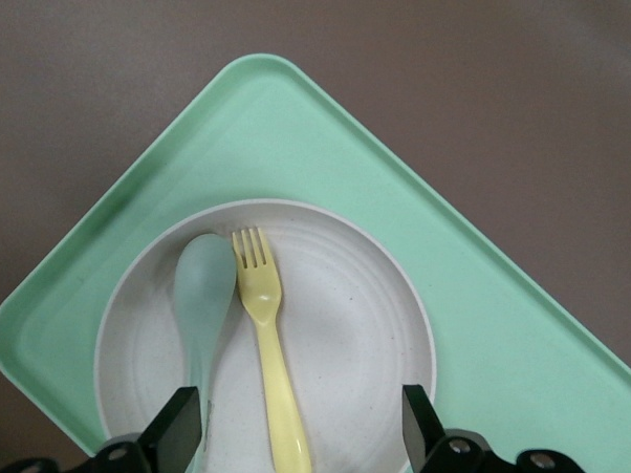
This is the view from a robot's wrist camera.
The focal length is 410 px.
lateral gap from the fingertips to the fork = Left 3.1cm.
nearest fingertip candidate the tray @ 527,380 vs the grey-green spoon = The grey-green spoon.
the plate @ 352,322 from gripper fingertips = 10.0cm.
the fork offset from the jaw tips along pointing direction = 8.9cm.
hand-cam up/down offset from the gripper axis to the fork = Up 3.0cm.
